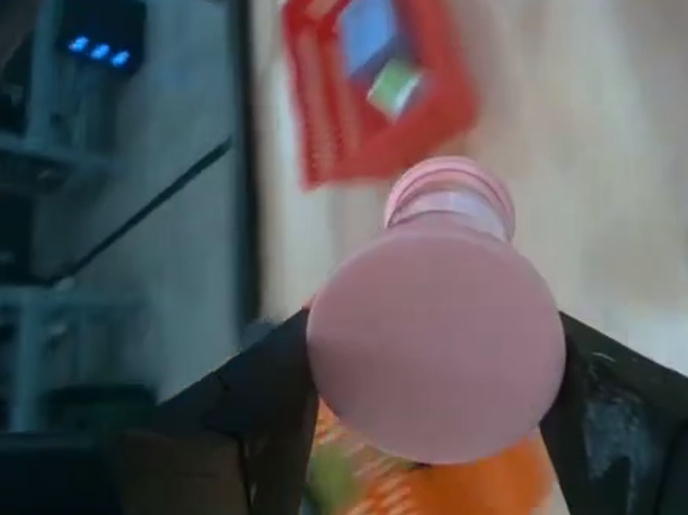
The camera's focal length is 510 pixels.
Input: What is the vertical displacement of the orange basket at (347,120) from the gripper axis in the gripper's own frame?
Output: up: 14 mm
Input: How far is the orange basket at (347,120) beyond where the jaws currently end, along the gripper axis?
Output: 271 mm
Input: left or right for the orange basket at (347,120)
Output: left
